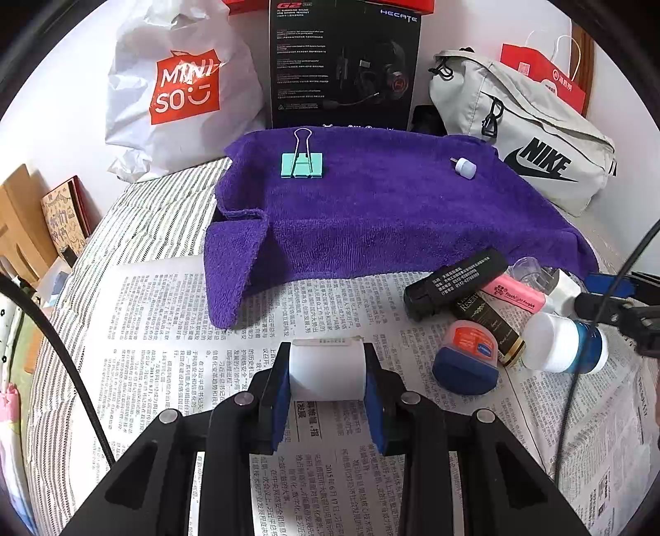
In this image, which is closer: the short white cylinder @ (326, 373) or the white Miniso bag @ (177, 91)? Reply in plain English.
Of the short white cylinder @ (326, 373) and the white Miniso bag @ (177, 91), the camera is closer to the short white cylinder.
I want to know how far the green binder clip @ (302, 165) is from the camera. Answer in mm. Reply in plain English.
The distance from the camera to the green binder clip @ (302, 165) is 233 millimetres.
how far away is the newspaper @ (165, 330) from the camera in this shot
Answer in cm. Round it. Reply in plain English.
Along the camera's viewing axis, the newspaper @ (165, 330) is 13 centimetres out.
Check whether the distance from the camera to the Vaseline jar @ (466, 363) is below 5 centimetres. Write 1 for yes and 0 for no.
0
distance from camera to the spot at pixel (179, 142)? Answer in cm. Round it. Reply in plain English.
The spot at pixel (179, 142) appears at a camera distance of 24 centimetres.
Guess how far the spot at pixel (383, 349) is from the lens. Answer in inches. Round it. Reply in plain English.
The spot at pixel (383, 349) sits 5 inches from the camera.
